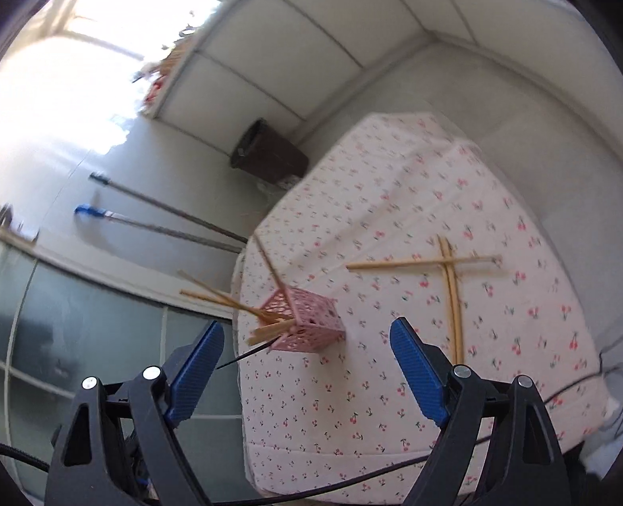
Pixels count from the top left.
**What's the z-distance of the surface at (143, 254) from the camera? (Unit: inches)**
24.1 inches.

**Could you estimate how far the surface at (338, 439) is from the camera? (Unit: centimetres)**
29.0 centimetres.

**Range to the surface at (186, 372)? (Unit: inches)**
2.7 inches.

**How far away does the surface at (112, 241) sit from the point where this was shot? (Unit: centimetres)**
54.6 centimetres.

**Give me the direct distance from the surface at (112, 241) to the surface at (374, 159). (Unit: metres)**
0.725 metres.

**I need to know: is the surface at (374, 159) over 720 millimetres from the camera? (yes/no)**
No.

